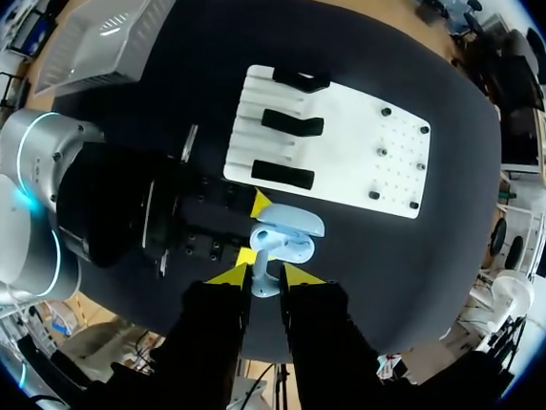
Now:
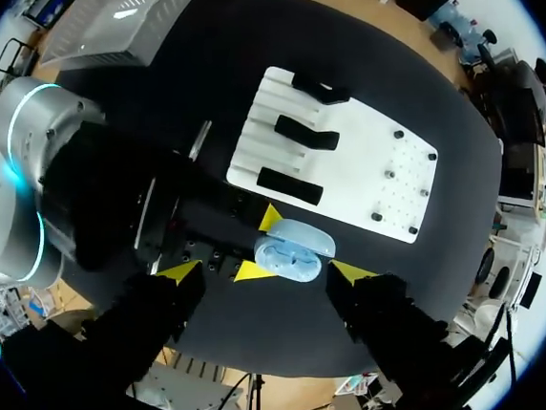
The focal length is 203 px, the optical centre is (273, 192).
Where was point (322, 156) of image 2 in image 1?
[311, 142]
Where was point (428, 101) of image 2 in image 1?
[413, 76]
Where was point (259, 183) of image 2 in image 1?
[253, 175]
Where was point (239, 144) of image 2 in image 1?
[231, 142]
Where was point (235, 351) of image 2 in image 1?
[252, 341]
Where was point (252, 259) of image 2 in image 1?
[248, 245]
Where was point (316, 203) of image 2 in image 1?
[309, 187]
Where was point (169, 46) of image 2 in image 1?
[154, 59]
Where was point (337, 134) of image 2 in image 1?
[321, 119]
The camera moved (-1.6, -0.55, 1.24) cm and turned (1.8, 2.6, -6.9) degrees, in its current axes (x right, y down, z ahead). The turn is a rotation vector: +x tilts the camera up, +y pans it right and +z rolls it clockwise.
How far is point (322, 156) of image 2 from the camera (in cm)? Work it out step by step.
Match in image 1: (311, 142)
Lens distortion: small
Without the rotation = (311, 142) rotated by (-1.8, -2.6, 6.9) degrees = (307, 153)
Shift in x = 307 - 322 = -15 px
Pixels from centre = 307 - 273 = 34 px
Depth = (focal length × move right - pixels from centre × move ahead) / shift = (203 × (-1.6) - 34 × 1.24) / (-15) = (-324.8 - 42.16) / (-15) = -366.96 / (-15) = 24.5 cm
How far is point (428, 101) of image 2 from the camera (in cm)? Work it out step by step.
Match in image 1: (413, 76)
Lens distortion: too large to triangulate
Estimated depth ≈ 24.9 cm
